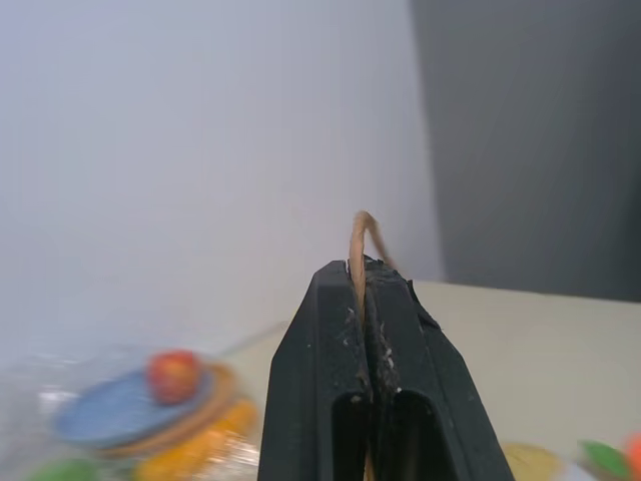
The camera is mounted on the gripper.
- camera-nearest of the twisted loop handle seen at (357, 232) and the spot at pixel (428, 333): spot at pixel (428, 333)
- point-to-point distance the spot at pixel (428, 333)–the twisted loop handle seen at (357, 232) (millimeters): 35
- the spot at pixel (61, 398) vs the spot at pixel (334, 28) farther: spot at pixel (334, 28)
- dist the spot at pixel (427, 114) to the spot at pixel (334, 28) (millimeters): 324
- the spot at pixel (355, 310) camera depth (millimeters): 71
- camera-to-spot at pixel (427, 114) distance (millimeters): 994
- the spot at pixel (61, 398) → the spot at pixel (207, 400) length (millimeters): 213
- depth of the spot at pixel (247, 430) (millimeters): 460
